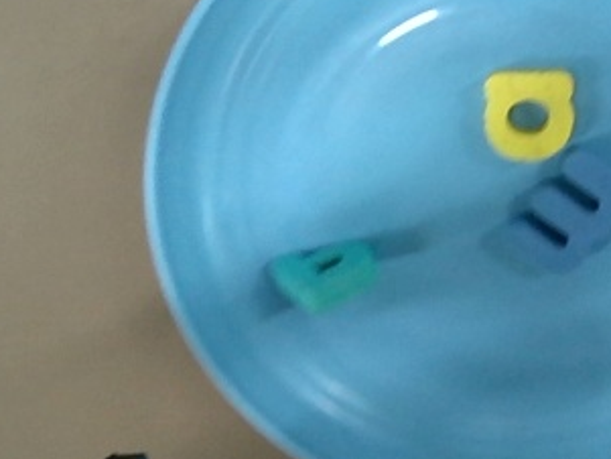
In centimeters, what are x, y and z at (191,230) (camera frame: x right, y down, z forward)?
(-3.2, 0.0, 23.6)

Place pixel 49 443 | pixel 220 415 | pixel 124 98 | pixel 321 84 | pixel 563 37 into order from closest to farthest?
pixel 563 37
pixel 321 84
pixel 124 98
pixel 220 415
pixel 49 443

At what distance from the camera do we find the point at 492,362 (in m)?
0.24

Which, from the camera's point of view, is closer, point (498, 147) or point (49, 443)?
point (498, 147)

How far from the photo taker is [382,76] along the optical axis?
0.22m

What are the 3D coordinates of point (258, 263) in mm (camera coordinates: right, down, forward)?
(-13, 10, 243)

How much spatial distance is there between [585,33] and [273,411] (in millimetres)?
146

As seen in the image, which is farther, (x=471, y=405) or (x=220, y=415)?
(x=220, y=415)

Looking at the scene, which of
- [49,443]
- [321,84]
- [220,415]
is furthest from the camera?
[49,443]

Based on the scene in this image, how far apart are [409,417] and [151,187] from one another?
0.353ft

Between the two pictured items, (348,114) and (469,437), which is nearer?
(348,114)

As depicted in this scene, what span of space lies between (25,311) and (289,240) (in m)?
0.10

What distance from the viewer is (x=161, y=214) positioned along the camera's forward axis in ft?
0.75

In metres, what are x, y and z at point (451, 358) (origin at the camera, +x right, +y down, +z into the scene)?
(0.046, 0.040, 0.246)

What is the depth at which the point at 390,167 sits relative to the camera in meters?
0.23

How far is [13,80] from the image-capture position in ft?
0.81

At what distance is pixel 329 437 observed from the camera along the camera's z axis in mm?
253

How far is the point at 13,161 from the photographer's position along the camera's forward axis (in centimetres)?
25.8

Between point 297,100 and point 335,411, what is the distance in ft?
0.32

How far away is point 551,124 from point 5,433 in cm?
22.1

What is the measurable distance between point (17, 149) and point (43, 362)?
0.08 m

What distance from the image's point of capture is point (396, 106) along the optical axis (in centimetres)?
22.0

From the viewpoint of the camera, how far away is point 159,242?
0.755 feet
